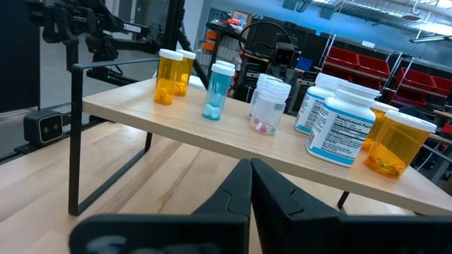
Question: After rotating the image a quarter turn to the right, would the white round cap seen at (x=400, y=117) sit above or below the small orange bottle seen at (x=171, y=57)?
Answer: Below.

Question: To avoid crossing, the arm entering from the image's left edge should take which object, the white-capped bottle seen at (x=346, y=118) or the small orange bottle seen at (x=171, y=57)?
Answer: The small orange bottle.

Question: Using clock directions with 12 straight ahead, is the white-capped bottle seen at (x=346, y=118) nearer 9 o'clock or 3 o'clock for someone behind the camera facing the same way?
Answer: 3 o'clock.

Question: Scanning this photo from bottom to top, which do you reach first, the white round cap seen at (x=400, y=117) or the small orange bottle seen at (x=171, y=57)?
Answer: The white round cap.

